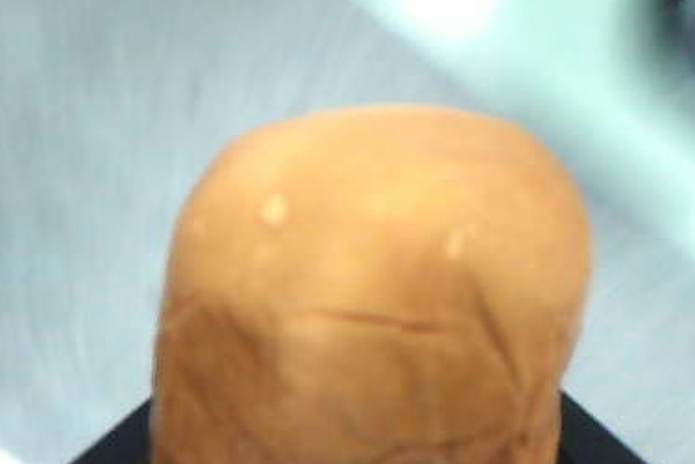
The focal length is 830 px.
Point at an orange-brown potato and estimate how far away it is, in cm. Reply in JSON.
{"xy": [377, 272], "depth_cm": 8.0}
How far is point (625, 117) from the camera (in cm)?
18.9
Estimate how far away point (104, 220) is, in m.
0.27
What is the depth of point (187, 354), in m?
0.09
